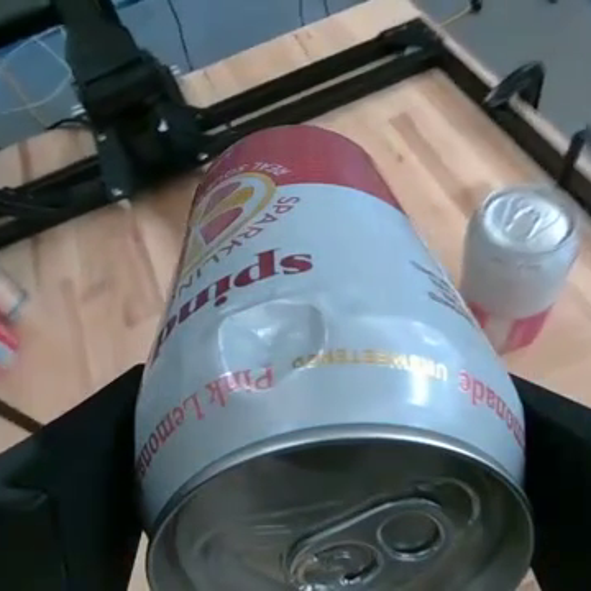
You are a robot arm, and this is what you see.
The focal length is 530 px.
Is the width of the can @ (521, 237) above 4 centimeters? yes
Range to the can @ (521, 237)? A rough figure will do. It's roughly 31 centimeters from the lens.
